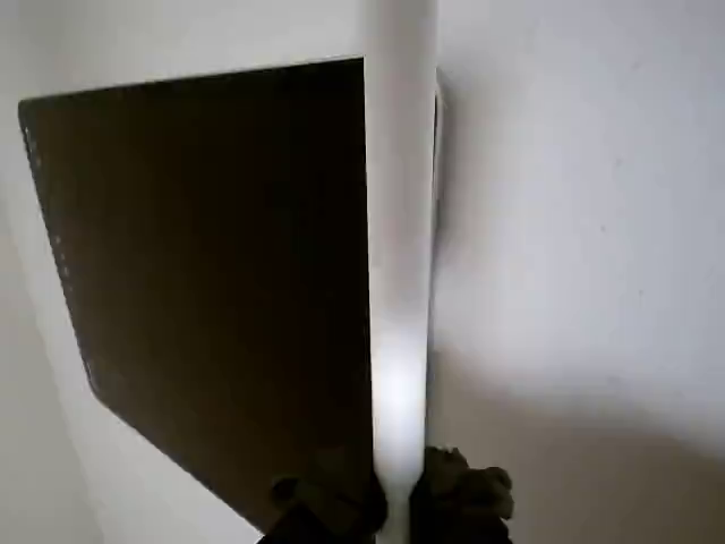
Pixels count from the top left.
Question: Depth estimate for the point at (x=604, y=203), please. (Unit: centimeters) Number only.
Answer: 10.7

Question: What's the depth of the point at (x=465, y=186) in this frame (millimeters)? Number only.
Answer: 126

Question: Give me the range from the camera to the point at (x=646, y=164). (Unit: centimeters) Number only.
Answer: 9.9

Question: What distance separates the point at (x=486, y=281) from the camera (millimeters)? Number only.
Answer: 133

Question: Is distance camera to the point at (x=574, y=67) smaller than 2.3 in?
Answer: No

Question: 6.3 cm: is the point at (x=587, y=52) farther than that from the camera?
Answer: Yes

